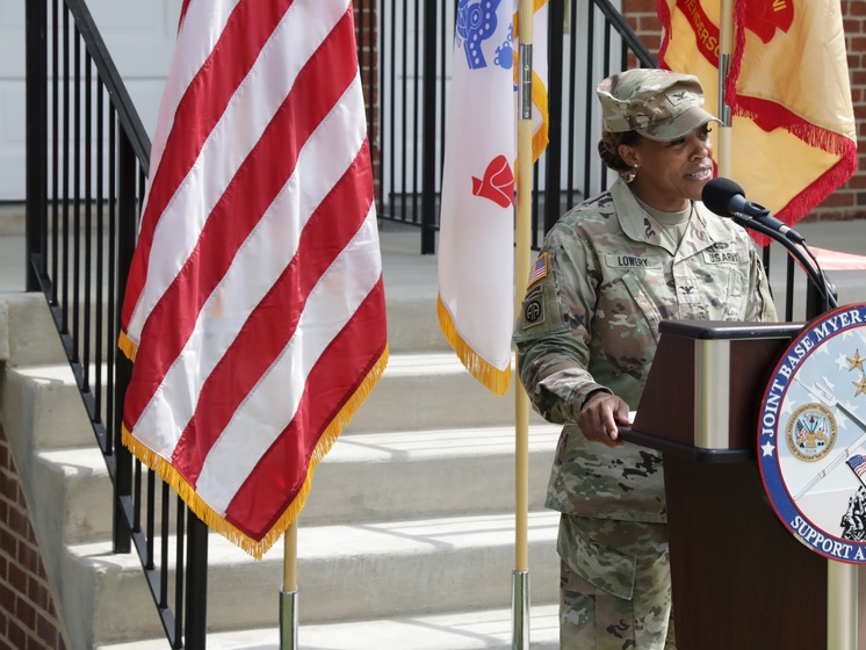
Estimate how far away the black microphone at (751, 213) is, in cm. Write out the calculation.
Edges: (710, 179), (800, 244)
Actual size parallel to the image plane: about 17.2 cm
Apparent size = sqrt((800 - 710)^2 + (244 - 179)^2) = 111 px
Focal length: about 3080 px
Depth = focal length * actual size / apparent size = 3080 * 17.2 / 111 = 477.3 cm
